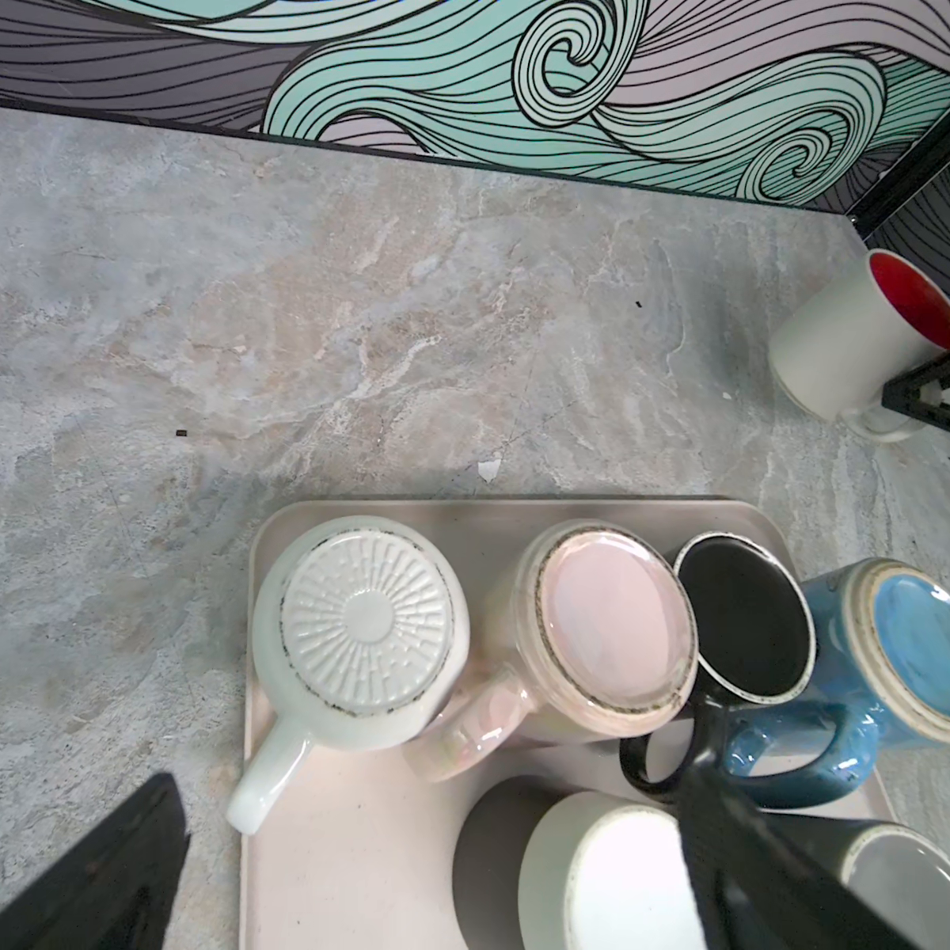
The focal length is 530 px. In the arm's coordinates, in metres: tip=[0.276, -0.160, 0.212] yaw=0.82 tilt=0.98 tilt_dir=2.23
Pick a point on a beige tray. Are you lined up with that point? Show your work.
Beige tray: pixel (362, 863)
Spot straight below the gripper: (336, 791)
Error right in the picture ≈ 0.016 m
Error up in the picture ≈ -0.029 m
Picture right, in the arm's axes = (cos(yaw), sin(yaw)) = (cos(0.82), sin(0.82)) = (0.682, 0.731)
Picture up, in the arm's axes = (-sin(yaw), cos(yaw)) = (-0.731, 0.682)
Move = error right * picture right + error up * picture up = 0.016 * (0.682, 0.731) + (-0.029) * (-0.731, 0.682) = (0.032, -0.008) m
New position = tip + move = (0.276, -0.160) + (0.032, -0.008) = (0.308, -0.168) m
Length of the move = sqrt(0.032^2 + (-0.008)^2) = 0.033 m
Lined up (within 0.02 m)? 0.033 >= 0.02, so no
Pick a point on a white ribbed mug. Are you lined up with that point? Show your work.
White ribbed mug: pixel (362, 633)
Spot straight below the gripper: (336, 791)
Error right in the picture ≈ 0.000 m
Error up in the picture ≈ 0.053 m
Picture right, in the arm's axes = (cos(yaw), sin(yaw)) = (cos(0.82), sin(0.82)) = (0.682, 0.731)
Picture up, in the arm's axes = (-sin(yaw), cos(yaw)) = (-0.731, 0.682)
Move = error right * picture right + error up * picture up = 0.000 * (0.682, 0.731) + 0.053 * (-0.731, 0.682) = (-0.039, 0.036) m
New position = tip + move = (0.276, -0.160) + (-0.039, 0.036) = (0.237, -0.124) m
Length of the move = sqrt((-0.039)^2 + 0.036^2) = 0.053 m
Lined up (within 0.02 m)? 0.053 >= 0.02, so no
